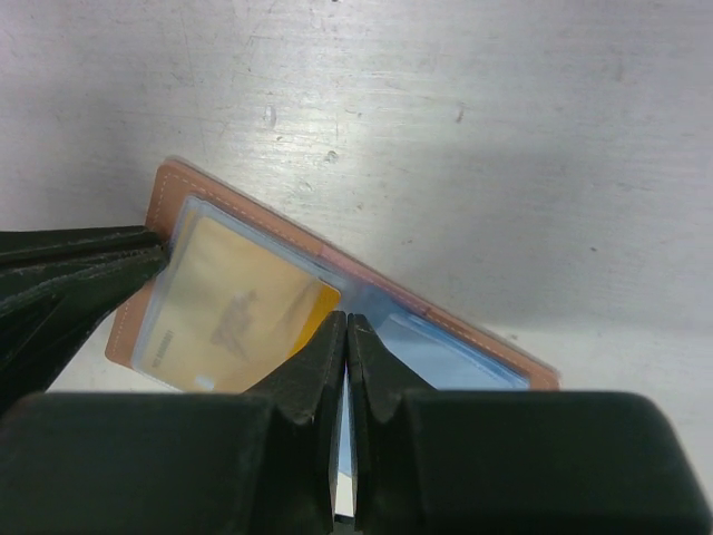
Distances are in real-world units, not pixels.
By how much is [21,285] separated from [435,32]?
12.2 cm

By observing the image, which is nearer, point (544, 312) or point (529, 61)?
point (529, 61)

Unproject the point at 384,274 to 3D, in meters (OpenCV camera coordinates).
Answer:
(0.010, 0.003, 0.150)

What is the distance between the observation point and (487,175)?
0.13 m

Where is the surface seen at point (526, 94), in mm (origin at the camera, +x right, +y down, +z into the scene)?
(44, -44, 112)

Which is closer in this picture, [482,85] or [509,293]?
[482,85]

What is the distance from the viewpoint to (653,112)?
109 millimetres

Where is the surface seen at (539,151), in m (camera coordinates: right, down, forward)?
(0.051, -0.031, 0.119)

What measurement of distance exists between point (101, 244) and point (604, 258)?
6.03 inches

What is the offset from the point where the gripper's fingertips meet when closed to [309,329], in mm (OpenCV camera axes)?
(-14, 5, 15)

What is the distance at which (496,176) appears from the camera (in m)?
0.12

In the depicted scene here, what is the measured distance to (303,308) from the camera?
0.16 m

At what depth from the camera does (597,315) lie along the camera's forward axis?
144 mm

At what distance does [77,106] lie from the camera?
13.6cm

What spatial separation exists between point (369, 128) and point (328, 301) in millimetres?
63

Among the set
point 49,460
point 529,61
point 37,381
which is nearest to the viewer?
point 49,460

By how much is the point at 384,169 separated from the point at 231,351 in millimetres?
98

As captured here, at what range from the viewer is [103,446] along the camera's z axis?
3.1 cm

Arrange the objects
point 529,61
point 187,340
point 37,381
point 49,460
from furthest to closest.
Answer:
point 187,340, point 37,381, point 529,61, point 49,460

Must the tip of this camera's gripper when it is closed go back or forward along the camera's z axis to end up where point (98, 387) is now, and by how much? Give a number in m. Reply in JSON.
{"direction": "forward", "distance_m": 0.070}

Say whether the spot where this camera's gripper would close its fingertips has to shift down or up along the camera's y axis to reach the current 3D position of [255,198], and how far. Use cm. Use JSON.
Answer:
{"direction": "up", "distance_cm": 4.1}

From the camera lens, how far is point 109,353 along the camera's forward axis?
7.95 inches

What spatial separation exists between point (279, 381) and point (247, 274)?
0.08 m

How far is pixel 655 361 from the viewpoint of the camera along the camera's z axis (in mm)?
150

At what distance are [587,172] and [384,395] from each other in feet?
0.29

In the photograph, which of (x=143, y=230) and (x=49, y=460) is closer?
(x=49, y=460)

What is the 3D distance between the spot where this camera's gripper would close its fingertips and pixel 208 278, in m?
0.06
